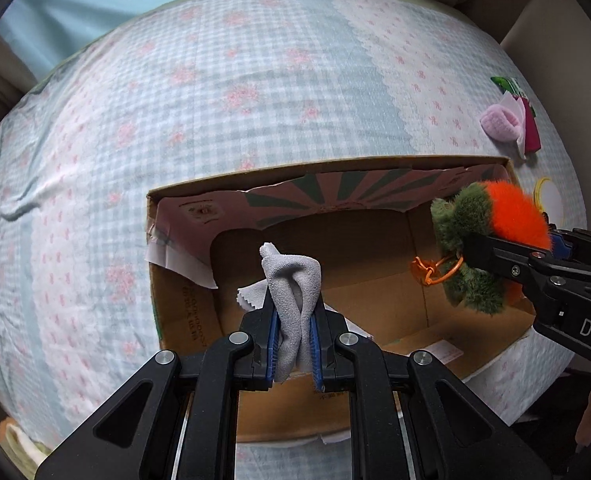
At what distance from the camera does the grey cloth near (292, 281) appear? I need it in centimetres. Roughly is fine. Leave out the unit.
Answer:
10
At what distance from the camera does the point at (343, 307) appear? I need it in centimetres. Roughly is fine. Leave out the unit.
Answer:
23
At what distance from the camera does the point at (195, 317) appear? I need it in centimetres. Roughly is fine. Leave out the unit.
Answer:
17
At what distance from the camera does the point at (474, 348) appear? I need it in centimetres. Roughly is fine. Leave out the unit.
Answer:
15
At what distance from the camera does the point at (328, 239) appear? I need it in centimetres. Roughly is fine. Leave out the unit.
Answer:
23
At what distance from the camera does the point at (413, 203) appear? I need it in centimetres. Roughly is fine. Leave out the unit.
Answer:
22
